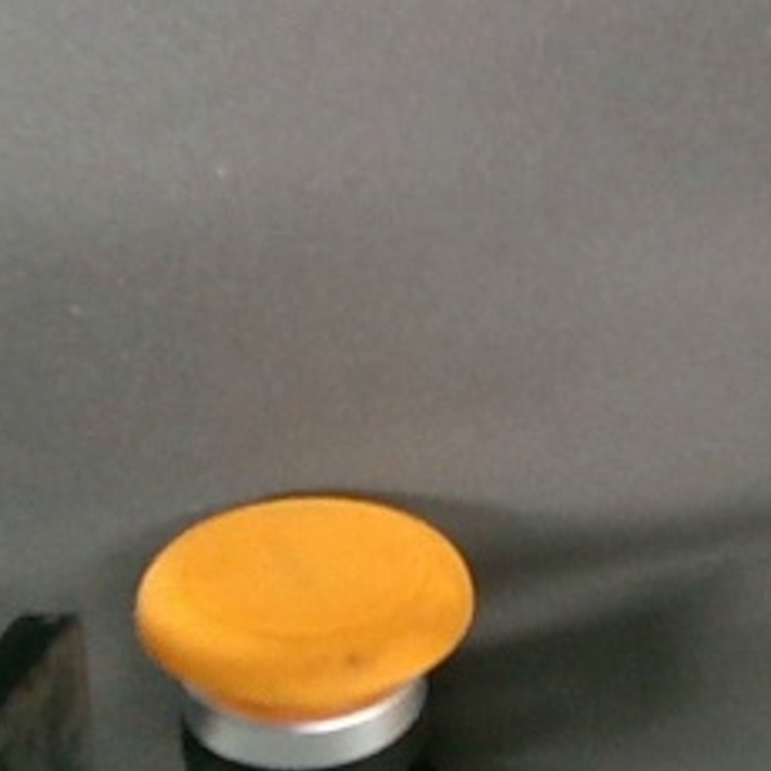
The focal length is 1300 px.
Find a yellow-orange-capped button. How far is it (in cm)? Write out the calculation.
Pixel: (303, 608)
Edges: (139, 608), (470, 608)
Size in the image = 470 - 139 = 331 px
Actual size ≈ 4.0 cm
Distance = focal length · actual size / size in the image = 1300 · 4.0 / 331 = 15.7 cm
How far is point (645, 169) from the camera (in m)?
0.165
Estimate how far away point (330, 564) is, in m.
0.159
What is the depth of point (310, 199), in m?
0.164
